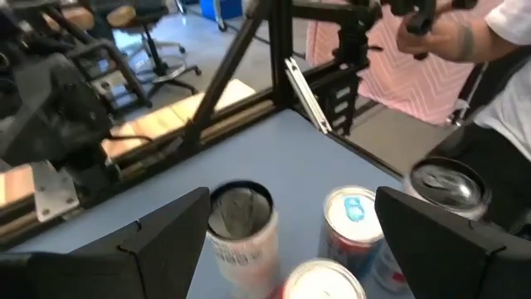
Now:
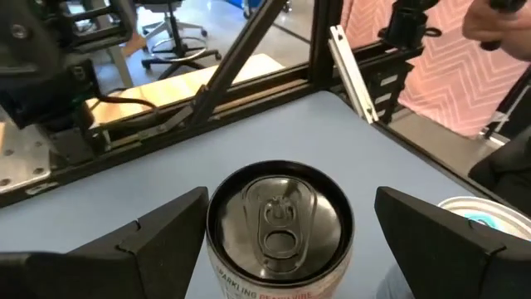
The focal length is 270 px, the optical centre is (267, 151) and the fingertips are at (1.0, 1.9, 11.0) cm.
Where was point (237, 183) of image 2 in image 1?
[216, 195]
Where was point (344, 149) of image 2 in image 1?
[305, 158]
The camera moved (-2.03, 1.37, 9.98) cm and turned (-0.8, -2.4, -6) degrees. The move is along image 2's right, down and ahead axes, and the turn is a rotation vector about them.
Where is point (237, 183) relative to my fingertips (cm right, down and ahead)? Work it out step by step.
In image 1: (216, 195)
Lens distortion: small, but the point shifts too little to triangulate reliably
Depth ≈ 10.6 cm
Right of the camera = (x - centre x) * depth / focal length = (237 - 267) * 10.6 / 270 = -1.2 cm
Down from the camera = (y - centre y) * depth / focal length = (183 - 151) * 10.6 / 270 = 1.3 cm
From the fingertips = (right, down, depth) - fingertips = (-1.2, 1.3, 10.6) - (1.0, 1.9, 11.0) = (-2.2, -0.6, -0.4) cm
Between the fingers? maybe
